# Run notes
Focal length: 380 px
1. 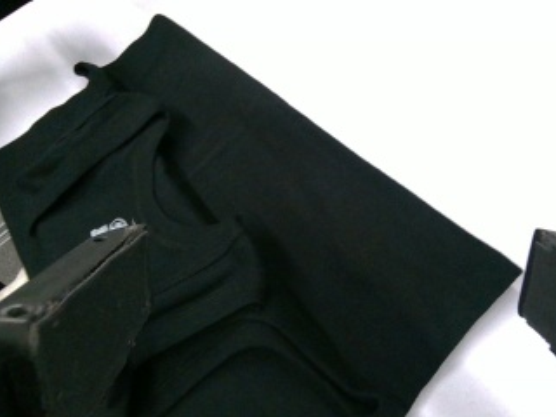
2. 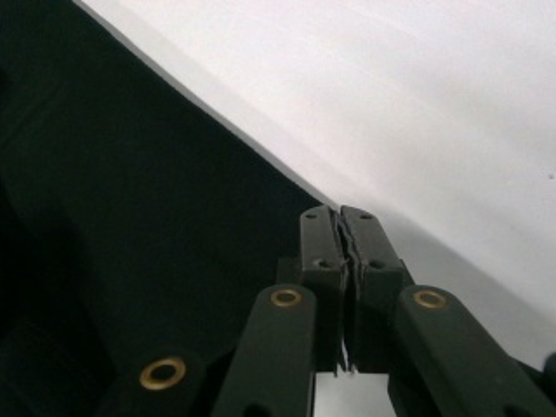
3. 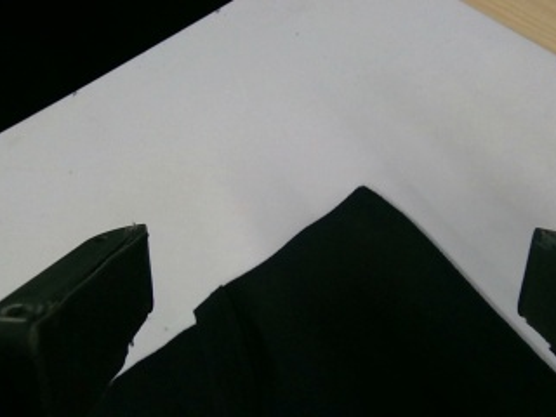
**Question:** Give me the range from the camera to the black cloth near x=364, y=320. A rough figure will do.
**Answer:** That's 16 centimetres.

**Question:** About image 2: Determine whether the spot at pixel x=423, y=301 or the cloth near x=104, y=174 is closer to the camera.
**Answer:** The spot at pixel x=423, y=301 sits closer.

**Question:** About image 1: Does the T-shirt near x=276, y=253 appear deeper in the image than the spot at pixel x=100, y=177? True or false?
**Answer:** false

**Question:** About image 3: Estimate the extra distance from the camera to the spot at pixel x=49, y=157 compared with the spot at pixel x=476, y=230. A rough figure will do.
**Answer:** Approximately 9 centimetres.

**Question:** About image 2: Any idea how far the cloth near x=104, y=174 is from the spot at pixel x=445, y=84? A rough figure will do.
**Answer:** Roughly 14 centimetres in a straight line.

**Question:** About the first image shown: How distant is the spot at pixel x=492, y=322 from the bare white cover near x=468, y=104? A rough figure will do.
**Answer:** About 13 centimetres apart.

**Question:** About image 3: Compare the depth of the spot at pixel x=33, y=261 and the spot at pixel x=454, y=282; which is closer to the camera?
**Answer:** It looks like the spot at pixel x=454, y=282 is nearer.

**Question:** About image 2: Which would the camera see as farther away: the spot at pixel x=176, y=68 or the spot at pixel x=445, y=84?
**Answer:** The spot at pixel x=176, y=68 is more distant.

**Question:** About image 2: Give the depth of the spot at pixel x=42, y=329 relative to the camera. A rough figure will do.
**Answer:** I'd say 13 centimetres.

